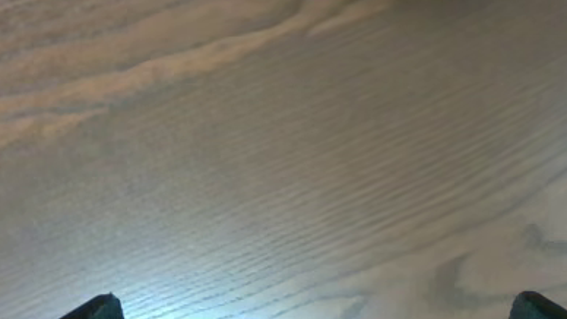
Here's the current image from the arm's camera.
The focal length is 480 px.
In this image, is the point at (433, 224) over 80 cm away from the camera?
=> nope
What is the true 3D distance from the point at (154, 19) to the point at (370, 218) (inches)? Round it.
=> roughly 8 in
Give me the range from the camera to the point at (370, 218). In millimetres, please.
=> Somewhere near 322 mm.
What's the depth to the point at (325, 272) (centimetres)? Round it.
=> That's 32 cm.
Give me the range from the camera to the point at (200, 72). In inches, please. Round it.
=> That's 12 in.
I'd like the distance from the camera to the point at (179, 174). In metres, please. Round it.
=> Maybe 0.31 m.
